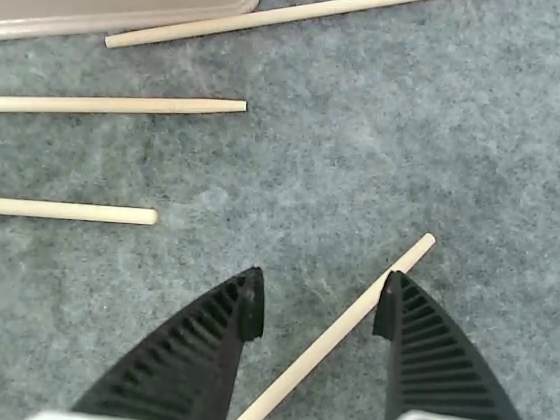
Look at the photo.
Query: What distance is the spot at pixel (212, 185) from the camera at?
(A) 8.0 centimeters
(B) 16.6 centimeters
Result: B
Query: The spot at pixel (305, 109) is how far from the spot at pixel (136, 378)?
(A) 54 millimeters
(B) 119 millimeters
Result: B
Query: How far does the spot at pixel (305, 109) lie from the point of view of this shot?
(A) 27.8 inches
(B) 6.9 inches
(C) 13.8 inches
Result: B
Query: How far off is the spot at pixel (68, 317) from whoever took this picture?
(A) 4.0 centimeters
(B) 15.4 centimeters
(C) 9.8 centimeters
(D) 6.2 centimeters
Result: B
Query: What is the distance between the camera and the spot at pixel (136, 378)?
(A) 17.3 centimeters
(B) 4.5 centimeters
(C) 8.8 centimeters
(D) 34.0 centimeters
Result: C
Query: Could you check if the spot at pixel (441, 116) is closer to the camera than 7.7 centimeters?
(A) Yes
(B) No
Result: B
